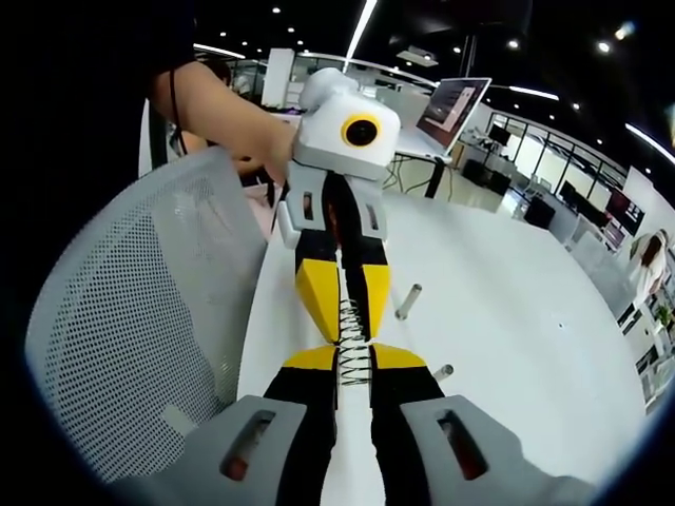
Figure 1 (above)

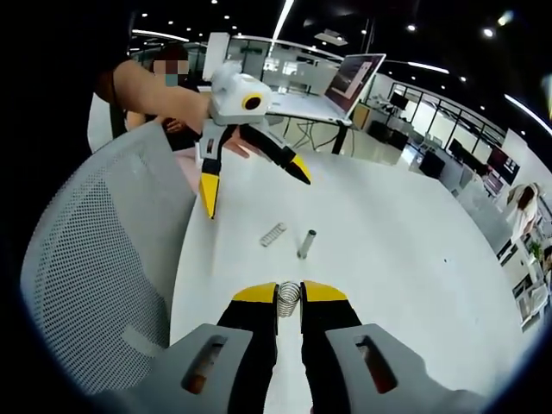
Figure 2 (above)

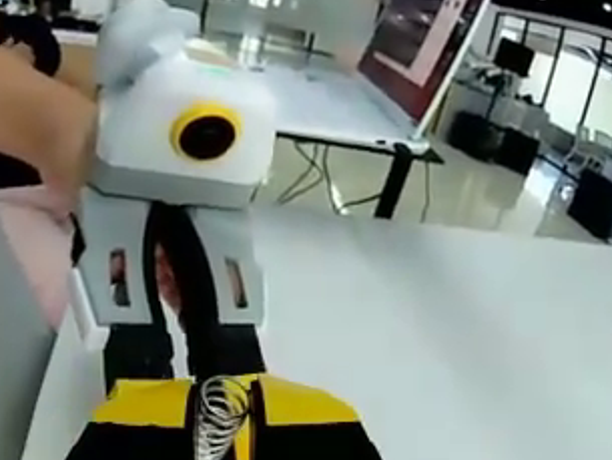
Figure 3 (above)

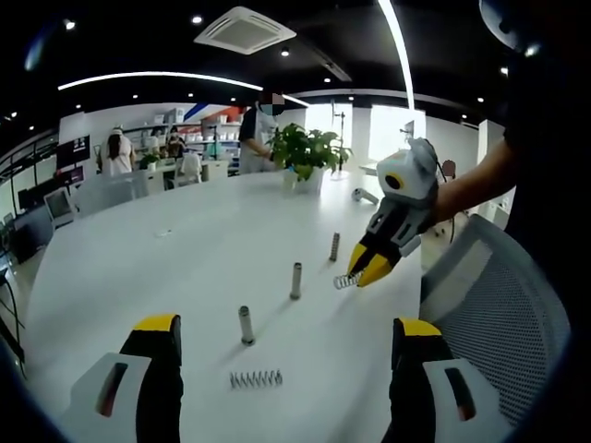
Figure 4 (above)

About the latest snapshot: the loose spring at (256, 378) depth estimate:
16 cm
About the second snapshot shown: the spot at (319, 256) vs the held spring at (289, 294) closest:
the held spring at (289, 294)
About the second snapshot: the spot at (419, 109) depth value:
391 cm
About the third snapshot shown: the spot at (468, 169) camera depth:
434 cm
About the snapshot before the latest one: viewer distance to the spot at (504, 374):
41 cm
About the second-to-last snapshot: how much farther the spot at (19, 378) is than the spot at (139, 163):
8 cm
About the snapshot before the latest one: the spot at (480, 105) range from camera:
461 cm
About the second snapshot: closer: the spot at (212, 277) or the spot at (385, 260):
the spot at (212, 277)
